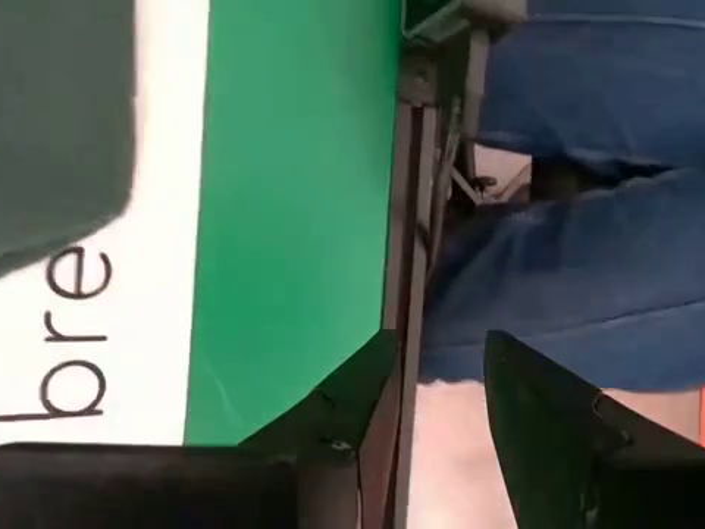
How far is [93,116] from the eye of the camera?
16.0 cm

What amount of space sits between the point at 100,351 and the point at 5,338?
0.028 metres

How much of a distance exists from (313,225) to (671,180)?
1.362 feet

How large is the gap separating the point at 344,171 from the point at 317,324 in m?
0.065

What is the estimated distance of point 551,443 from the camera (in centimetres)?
6.5

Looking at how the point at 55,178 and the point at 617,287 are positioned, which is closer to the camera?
the point at 55,178

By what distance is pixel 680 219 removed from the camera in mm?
422

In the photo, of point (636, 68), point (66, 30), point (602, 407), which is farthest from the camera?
point (636, 68)

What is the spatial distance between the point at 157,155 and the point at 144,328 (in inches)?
2.44

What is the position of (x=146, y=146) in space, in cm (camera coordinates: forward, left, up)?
(17.1, 7.2, 4.1)

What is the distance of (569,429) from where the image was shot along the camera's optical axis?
60 mm

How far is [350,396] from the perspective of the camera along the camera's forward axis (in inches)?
2.84

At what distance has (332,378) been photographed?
79 millimetres

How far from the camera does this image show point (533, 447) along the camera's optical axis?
72 mm

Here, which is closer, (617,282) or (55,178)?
(55,178)

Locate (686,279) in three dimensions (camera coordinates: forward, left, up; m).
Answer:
(0.413, -0.306, -0.014)

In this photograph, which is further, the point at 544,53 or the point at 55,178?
the point at 544,53

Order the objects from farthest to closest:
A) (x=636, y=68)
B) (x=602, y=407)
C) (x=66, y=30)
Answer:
1. (x=636, y=68)
2. (x=66, y=30)
3. (x=602, y=407)

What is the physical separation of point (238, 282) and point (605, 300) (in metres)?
0.355

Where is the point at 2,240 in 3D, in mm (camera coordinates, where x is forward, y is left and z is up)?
(152, 107, 7)

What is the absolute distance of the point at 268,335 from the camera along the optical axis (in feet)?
0.628

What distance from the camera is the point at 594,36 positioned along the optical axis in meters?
0.379

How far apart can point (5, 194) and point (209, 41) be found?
8.4 cm
